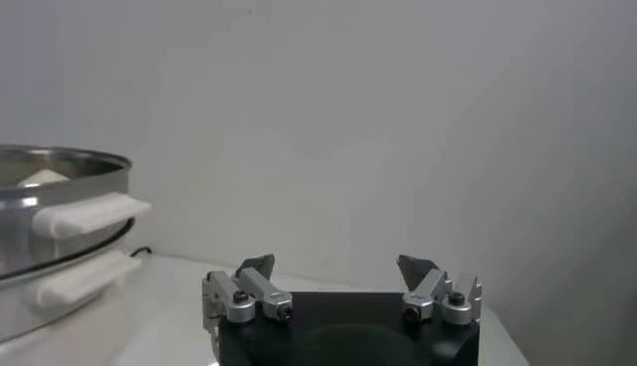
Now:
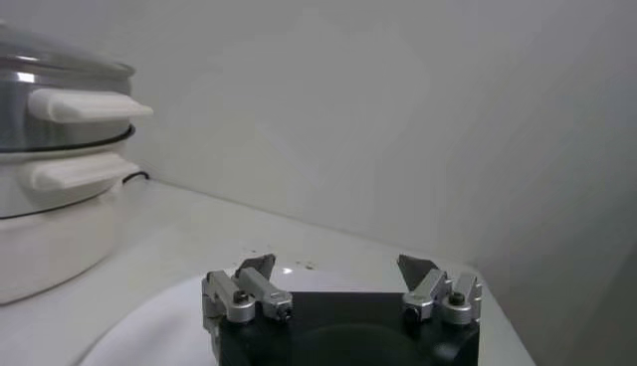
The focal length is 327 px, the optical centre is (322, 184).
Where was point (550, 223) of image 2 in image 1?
[554, 252]
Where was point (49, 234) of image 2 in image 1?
[55, 345]
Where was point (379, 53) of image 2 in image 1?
[362, 110]
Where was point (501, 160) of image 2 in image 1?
[494, 197]
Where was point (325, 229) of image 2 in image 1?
[332, 284]
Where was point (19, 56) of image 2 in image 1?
[22, 184]
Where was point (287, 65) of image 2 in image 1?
[275, 130]
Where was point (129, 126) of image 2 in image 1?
[129, 219]
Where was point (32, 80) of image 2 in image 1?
[35, 202]
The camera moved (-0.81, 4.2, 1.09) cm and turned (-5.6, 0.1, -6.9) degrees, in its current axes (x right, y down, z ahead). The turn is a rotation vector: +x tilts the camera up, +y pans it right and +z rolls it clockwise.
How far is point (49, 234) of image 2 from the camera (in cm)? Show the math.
Match in image 1: (55, 345)
Lens distortion: small
Corrected for the turn = (55, 345) rotated by (5.6, -0.1, 6.9) degrees = (49, 276)
Parallax in y = 276 - 234 = 42 px
Pixels from centre = 276 - 184 = 92 px
Depth = (focal length · move down - pixels from centre · move ahead) / parallax = (327 · 4.2 - 92 · 1.09) / 42 = (1373.4 - 100.28) / 42 = 1273.12 / 42 = 30.3 cm
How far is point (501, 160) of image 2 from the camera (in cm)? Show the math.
Match in image 1: (494, 197)
Lens distortion: small
Corrected for the turn = (494, 197) rotated by (5.6, -0.1, 6.9) degrees = (492, 186)
Parallax in y = 186 - 160 = 26 px
Pixels from centre = 186 - 184 = 2 px
Depth = (focal length · move down - pixels from centre · move ahead) / parallax = (327 · 4.2 - 2 · 1.09) / 26 = (1373.4 - 2.18) / 26 = 1371.22 / 26 = 52.7 cm
